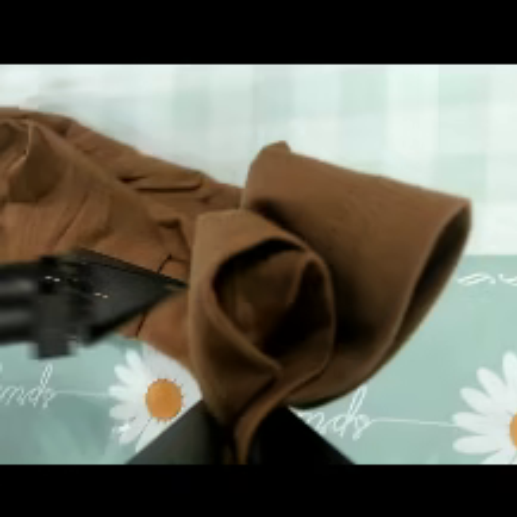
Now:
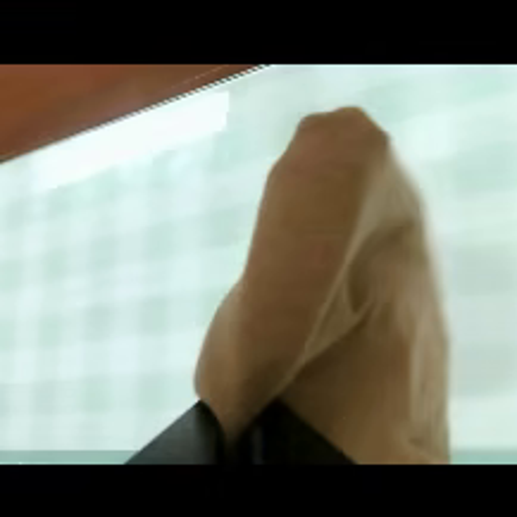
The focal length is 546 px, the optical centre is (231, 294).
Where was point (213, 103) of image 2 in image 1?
out of view
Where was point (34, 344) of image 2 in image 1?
out of view
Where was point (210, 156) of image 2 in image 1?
out of view
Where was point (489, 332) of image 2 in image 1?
[445, 144]
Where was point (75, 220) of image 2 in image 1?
out of view
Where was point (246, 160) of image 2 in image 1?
out of view
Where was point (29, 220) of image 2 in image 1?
out of view
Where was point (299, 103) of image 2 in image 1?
out of view
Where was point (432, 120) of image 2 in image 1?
out of view
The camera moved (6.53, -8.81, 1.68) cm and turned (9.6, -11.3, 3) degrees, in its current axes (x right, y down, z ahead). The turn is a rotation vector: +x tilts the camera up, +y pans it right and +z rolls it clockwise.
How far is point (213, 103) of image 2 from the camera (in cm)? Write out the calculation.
Match in image 1: out of view, so can't triangulate
Depth by eye ≈ 56.5 cm
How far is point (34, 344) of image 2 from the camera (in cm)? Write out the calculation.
Match in image 1: out of view, so can't triangulate
Depth by eye ≈ 64.8 cm
